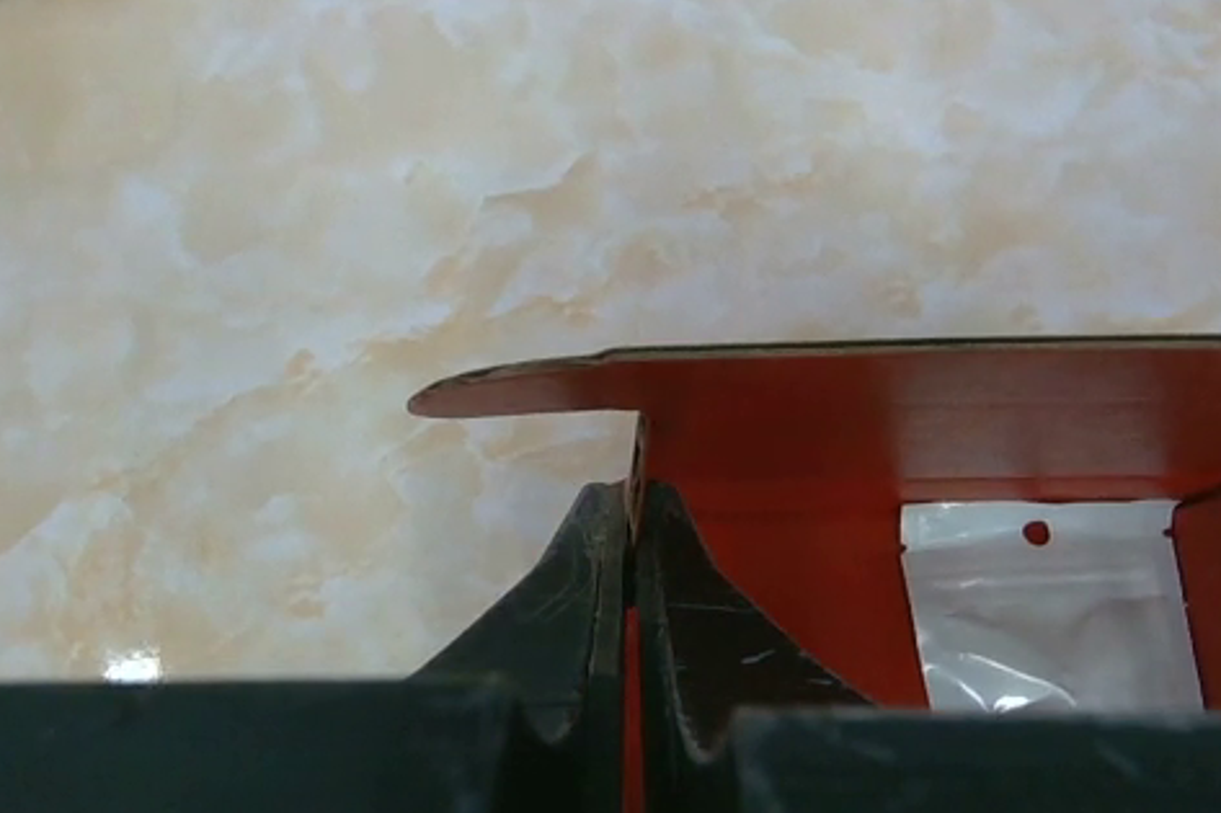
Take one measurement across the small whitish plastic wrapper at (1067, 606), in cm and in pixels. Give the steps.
Actual span ≈ 5.8 cm
Edge pixels: (913, 609), (1184, 605)
Span in pixels = √((1184 − 913)² + (609 − 605)²) = 271 px
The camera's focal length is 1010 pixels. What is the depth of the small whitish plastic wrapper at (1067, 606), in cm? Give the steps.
Depth = focal length × actual span ÷ span in pixels = 1010 × 5.8 ÷ 271 = 21.6 cm
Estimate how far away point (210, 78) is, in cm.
24.2
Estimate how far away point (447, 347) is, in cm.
22.9
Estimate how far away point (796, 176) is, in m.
0.241
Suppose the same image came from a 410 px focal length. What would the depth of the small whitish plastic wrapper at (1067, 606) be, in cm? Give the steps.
Depth = focal length × actual span ÷ span in pixels = 410 × 5.8 ÷ 271 = 8.8 cm
